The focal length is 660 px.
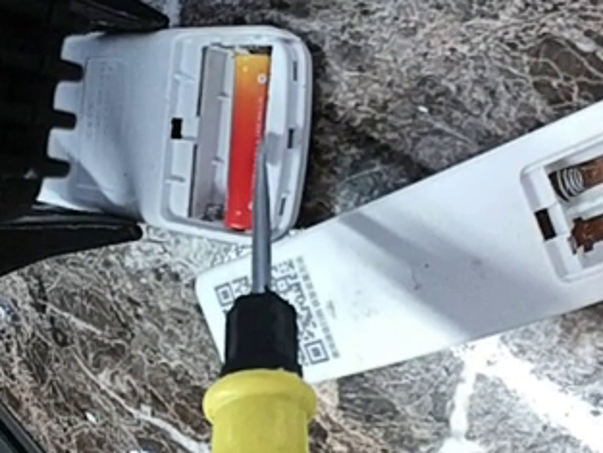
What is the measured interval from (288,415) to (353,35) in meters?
0.096

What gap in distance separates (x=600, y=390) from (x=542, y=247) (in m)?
0.045

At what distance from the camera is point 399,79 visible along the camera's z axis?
15.3 centimetres

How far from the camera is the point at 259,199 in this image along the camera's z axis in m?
0.145

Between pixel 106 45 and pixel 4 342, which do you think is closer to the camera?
pixel 106 45

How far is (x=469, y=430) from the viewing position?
0.158 meters

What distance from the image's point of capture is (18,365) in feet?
0.838

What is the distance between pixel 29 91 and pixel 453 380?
127 mm

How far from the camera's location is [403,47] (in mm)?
150

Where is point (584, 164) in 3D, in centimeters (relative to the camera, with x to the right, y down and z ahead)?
(5.6, -1.1, 12.2)

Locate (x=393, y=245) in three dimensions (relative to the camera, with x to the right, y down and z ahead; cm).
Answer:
(1.9, 0.4, 13.7)

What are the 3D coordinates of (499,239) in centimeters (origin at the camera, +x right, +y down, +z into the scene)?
(3.9, 0.3, 12.5)

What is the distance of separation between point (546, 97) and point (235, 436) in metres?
0.095

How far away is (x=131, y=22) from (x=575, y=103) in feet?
0.369

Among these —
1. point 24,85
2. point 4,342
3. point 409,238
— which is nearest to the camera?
point 24,85

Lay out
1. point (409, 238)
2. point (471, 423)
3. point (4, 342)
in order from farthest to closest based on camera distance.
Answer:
point (4, 342)
point (471, 423)
point (409, 238)

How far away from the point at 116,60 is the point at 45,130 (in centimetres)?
11.9

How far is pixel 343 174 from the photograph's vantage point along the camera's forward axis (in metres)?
0.165

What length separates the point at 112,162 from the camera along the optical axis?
0.177 meters

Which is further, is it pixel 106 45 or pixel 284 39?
pixel 106 45

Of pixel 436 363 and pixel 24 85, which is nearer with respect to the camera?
pixel 24 85

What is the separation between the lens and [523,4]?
13.4cm

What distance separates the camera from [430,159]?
0.498ft
